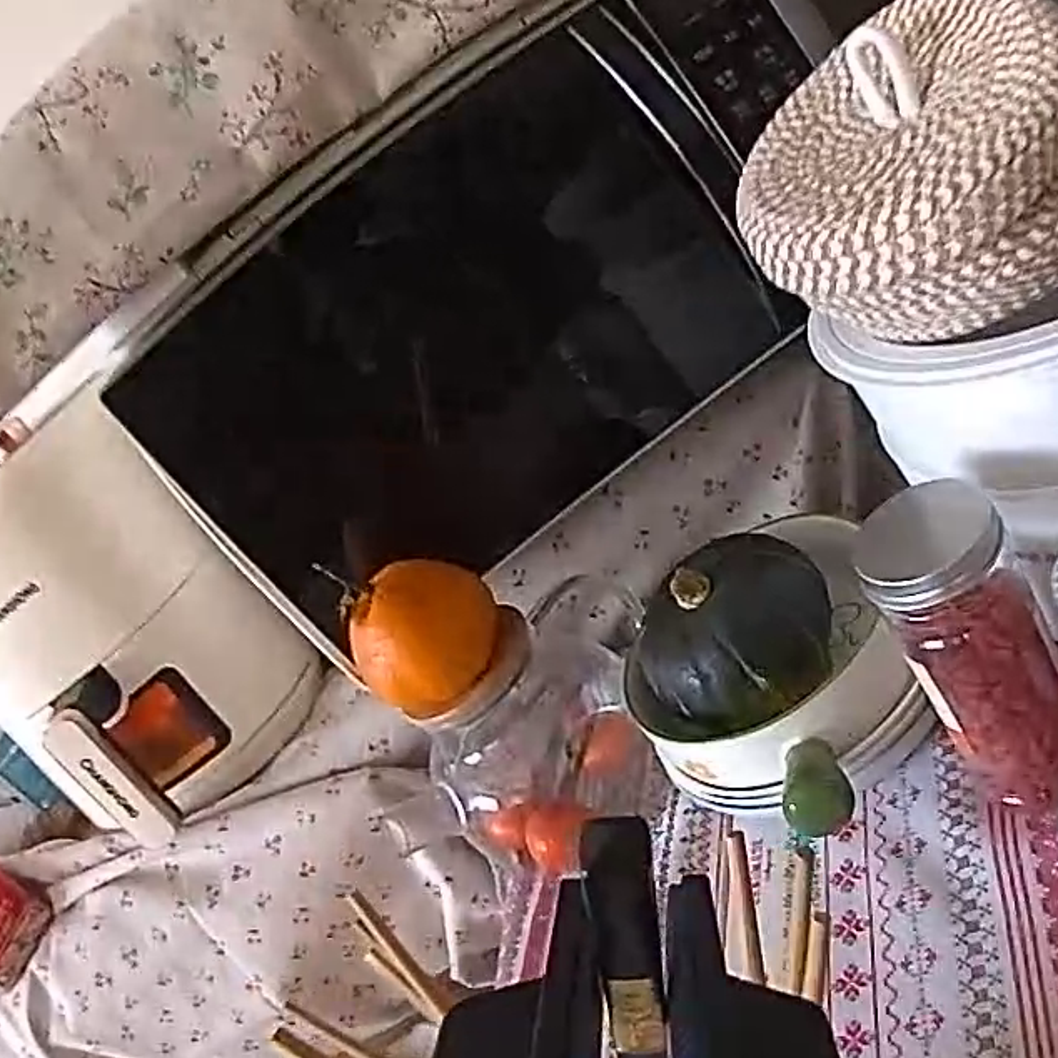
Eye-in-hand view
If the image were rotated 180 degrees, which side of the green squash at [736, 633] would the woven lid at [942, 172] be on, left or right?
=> Left.
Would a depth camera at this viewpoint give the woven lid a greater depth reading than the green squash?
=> No.
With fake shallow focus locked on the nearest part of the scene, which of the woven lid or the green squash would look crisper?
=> The woven lid.
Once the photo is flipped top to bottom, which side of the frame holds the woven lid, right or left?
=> Right.
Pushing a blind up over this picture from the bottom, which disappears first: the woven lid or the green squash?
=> The green squash.
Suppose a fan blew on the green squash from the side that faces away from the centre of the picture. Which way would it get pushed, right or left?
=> Left.
